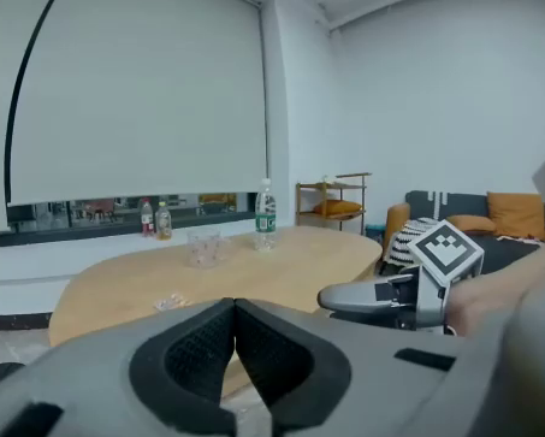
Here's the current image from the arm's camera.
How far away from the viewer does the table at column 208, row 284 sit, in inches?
That's 14 inches.
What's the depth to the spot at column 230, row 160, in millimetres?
Estimated at 1229 millimetres.
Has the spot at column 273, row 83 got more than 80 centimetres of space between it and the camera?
yes
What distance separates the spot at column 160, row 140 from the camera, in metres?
That's 0.87 metres.
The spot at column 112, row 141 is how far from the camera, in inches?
27 inches or so.
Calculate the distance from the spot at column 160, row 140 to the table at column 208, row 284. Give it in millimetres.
They're about 940 millimetres apart.
